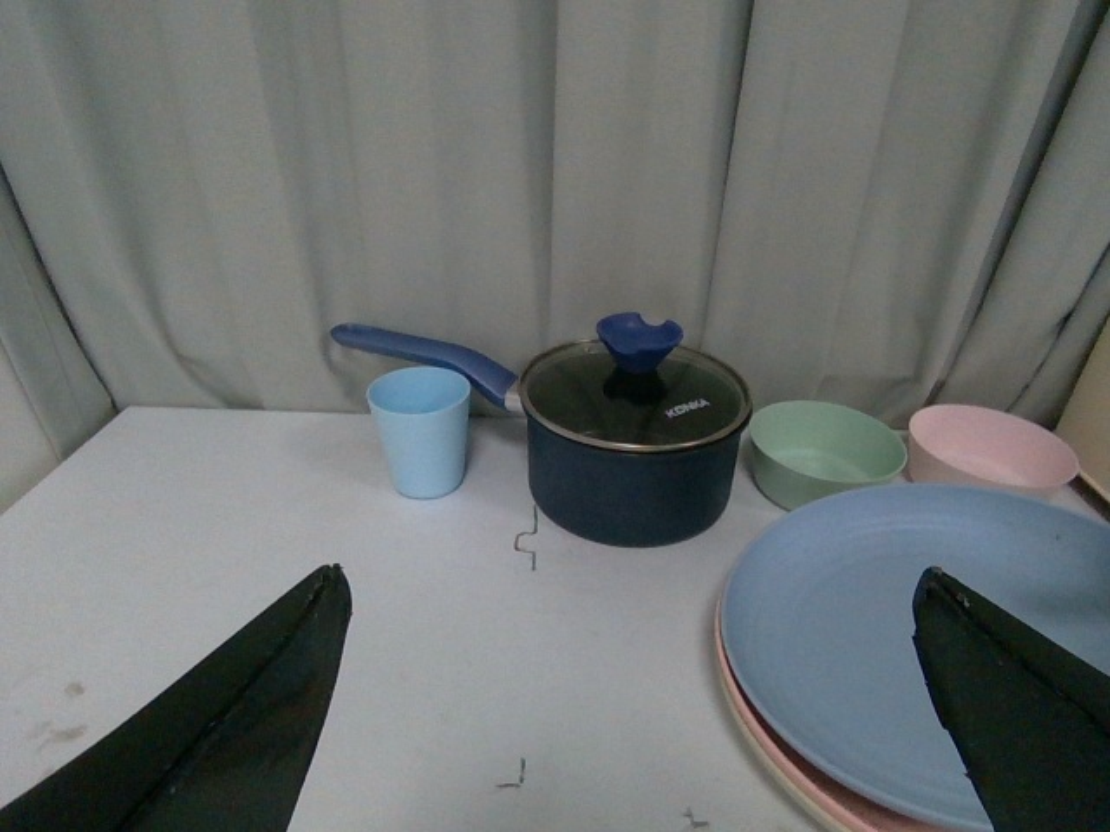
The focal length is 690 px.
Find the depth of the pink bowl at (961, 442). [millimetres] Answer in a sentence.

The pink bowl at (961, 442) is at a depth of 598 millimetres.

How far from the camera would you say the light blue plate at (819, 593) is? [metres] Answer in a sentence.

In camera coordinates, the light blue plate at (819, 593) has a depth of 0.441 metres.

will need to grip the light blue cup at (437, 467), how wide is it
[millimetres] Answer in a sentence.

The light blue cup at (437, 467) has a width of 65 millimetres.

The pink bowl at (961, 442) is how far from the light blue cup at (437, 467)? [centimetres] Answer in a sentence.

The distance separating the light blue cup at (437, 467) and the pink bowl at (961, 442) is roughly 44.9 centimetres.

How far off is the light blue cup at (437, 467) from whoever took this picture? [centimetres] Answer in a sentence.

The camera is separated from the light blue cup at (437, 467) by 52.9 centimetres.

